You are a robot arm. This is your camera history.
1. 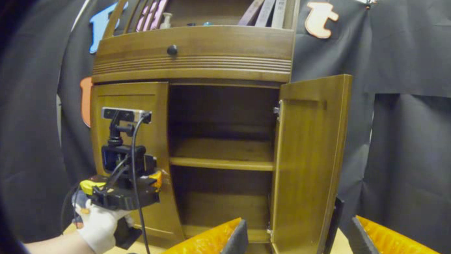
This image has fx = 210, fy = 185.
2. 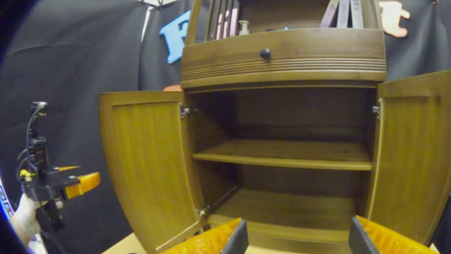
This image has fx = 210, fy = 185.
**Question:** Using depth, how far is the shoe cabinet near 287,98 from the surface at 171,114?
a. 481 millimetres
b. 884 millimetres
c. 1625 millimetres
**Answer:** a

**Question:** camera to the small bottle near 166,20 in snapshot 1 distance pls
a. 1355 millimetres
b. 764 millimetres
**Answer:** b

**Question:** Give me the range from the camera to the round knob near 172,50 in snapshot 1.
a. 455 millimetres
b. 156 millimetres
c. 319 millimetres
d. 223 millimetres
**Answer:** a

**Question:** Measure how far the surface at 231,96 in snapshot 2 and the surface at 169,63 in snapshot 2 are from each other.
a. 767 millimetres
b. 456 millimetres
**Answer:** b

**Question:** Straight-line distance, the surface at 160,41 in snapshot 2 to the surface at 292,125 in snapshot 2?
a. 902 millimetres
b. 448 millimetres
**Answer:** a

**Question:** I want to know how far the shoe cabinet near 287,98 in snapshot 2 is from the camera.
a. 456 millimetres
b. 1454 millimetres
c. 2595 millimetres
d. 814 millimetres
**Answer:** d

